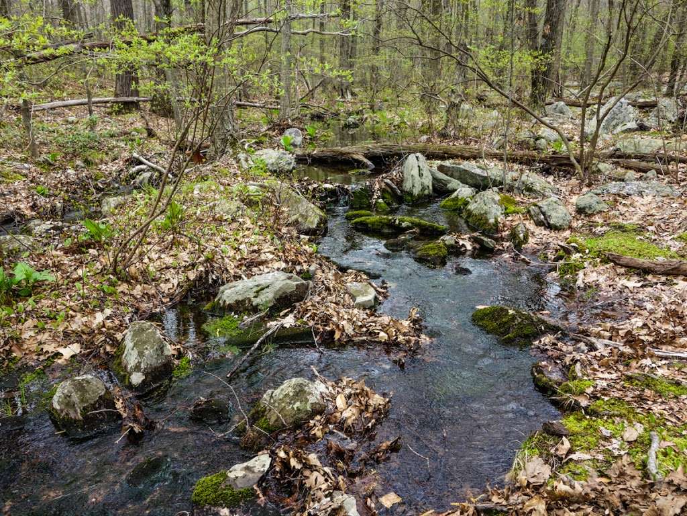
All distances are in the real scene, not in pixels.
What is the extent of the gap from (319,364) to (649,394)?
11.0 ft

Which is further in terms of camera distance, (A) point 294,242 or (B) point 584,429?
(A) point 294,242

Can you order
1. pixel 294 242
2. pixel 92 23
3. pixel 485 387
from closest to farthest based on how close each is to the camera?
pixel 485 387 → pixel 294 242 → pixel 92 23

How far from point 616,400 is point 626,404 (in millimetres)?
103

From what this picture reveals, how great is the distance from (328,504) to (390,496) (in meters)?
0.53

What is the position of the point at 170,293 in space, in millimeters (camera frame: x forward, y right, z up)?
(6348, -2597, -529)

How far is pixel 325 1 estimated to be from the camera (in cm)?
1148

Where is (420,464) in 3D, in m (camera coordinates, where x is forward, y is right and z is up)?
(3.73, 0.68, -1.82)

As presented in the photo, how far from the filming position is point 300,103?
15.3m

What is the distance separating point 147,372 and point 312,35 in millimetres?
28120

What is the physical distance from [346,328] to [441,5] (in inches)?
641

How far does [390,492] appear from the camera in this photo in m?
3.44

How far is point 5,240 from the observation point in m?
6.59

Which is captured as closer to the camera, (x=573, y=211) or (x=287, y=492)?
(x=287, y=492)

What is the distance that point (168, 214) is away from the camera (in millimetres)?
7129

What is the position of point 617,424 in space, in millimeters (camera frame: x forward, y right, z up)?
(3578, 2322, -1407)

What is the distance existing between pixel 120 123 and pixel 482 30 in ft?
81.9

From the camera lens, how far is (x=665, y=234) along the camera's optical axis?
7.36m

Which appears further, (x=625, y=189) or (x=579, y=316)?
(x=625, y=189)

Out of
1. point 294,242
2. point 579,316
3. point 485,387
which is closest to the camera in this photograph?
point 485,387

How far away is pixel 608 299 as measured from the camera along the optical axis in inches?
241

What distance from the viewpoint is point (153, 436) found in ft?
13.3

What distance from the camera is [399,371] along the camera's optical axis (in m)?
5.00
